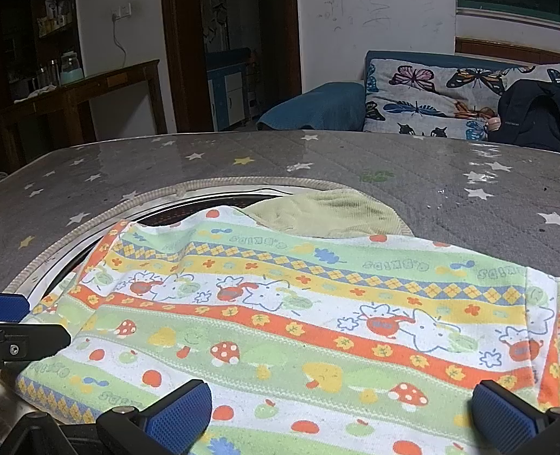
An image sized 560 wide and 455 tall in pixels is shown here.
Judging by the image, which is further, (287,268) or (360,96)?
(360,96)

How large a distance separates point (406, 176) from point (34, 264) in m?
0.342

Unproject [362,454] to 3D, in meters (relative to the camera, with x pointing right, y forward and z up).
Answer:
(0.024, 0.110, -0.071)

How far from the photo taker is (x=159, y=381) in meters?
0.153

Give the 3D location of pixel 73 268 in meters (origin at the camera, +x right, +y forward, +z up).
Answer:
(-0.164, 0.289, -0.026)

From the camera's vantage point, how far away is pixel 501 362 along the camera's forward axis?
0.142 meters

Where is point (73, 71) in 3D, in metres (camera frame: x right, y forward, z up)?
(-1.476, 2.444, 1.136)

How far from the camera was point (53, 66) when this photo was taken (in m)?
2.219

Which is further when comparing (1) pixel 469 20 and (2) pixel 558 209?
(1) pixel 469 20

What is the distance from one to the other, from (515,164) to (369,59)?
4.963 feet

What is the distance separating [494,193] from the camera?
12.49 inches

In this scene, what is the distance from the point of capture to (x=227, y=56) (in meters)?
3.266

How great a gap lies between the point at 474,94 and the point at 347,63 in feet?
2.250

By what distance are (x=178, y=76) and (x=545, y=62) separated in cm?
208.0

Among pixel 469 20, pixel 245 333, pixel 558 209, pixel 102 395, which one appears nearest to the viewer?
pixel 102 395

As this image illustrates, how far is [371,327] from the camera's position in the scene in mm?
167

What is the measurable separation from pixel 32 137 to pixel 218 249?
11.771ft

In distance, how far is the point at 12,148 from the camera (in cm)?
220.2

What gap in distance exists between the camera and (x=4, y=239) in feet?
1.195

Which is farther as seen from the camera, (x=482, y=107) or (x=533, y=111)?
(x=482, y=107)

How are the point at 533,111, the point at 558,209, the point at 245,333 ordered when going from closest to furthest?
the point at 245,333 < the point at 558,209 < the point at 533,111

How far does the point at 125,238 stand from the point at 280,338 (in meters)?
0.160

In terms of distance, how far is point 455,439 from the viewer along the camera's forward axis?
0.115 metres
